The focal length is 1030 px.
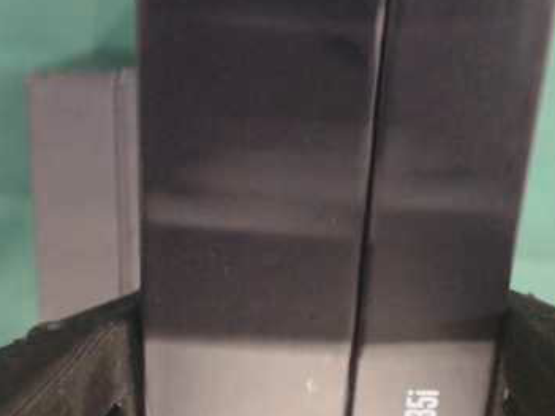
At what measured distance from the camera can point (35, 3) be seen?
0.45m

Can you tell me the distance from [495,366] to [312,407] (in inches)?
1.05

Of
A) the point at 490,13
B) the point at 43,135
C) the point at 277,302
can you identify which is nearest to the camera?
the point at 490,13

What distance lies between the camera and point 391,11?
11.7 cm

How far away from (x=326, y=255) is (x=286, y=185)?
0.038ft

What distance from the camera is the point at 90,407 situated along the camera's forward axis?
4.74 inches

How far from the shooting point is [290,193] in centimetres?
13.0

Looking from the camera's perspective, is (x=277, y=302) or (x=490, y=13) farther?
(x=277, y=302)

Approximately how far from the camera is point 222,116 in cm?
12.3

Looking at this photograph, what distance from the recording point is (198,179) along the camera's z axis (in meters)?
0.13

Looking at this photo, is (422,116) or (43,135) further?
(43,135)

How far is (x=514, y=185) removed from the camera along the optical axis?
5.06 inches

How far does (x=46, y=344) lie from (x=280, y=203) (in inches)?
1.32

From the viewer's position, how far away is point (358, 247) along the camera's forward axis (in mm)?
134

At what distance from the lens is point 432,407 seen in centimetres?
14.4

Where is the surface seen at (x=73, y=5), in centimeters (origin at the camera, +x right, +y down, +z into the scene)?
(-8.6, -8.5, 44.5)

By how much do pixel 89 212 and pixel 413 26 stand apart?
0.27 metres

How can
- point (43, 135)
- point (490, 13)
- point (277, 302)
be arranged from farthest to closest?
point (43, 135) → point (277, 302) → point (490, 13)

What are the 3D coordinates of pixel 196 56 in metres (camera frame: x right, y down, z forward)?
(-0.009, -0.017, 0.118)

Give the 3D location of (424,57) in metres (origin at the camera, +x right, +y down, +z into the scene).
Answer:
(0.017, -0.017, 0.120)

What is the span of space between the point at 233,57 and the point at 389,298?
4.0cm

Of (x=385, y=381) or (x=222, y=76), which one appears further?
(x=385, y=381)
